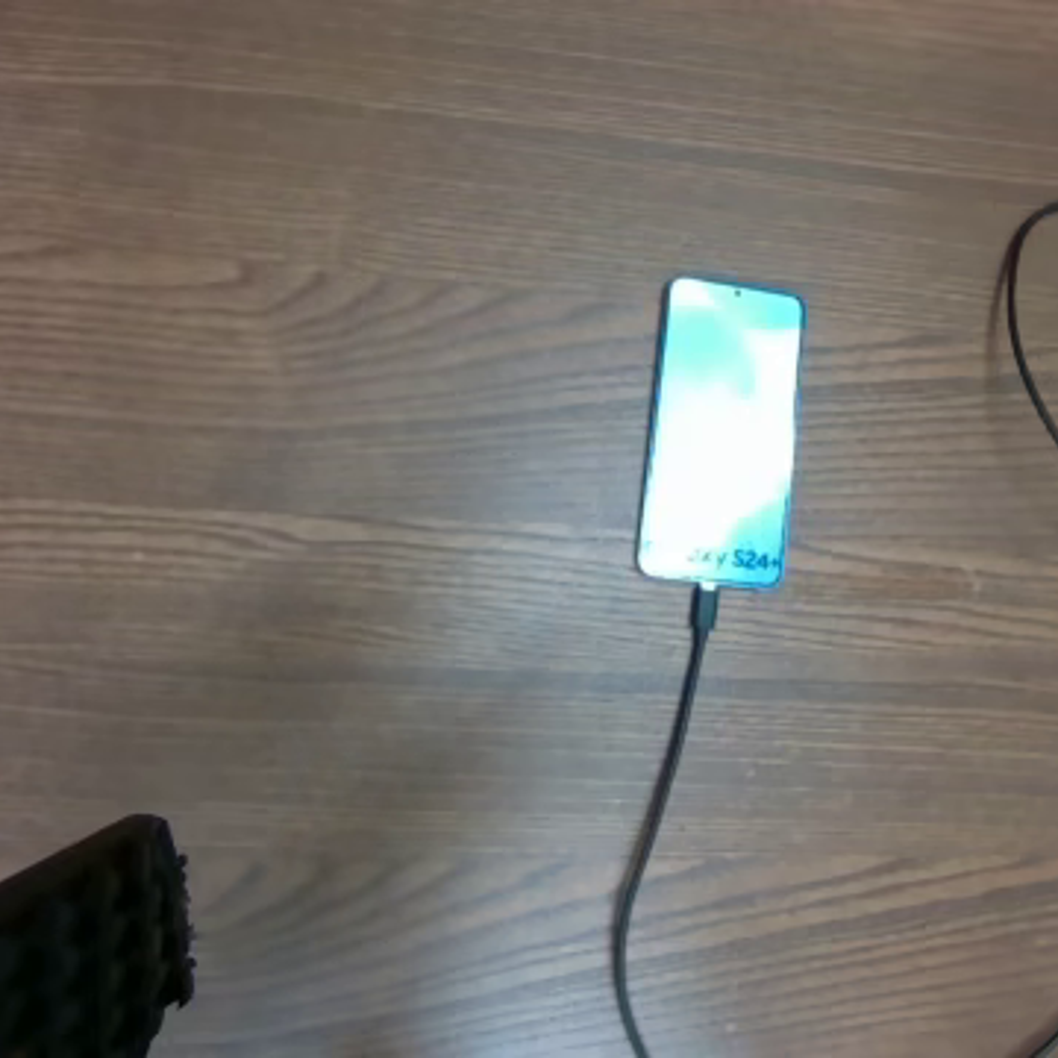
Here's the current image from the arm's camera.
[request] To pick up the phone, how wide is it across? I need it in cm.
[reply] 7.4 centimeters
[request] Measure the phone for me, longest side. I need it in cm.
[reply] 15.5 centimeters
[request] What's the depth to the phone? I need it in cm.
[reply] 48.9 centimeters
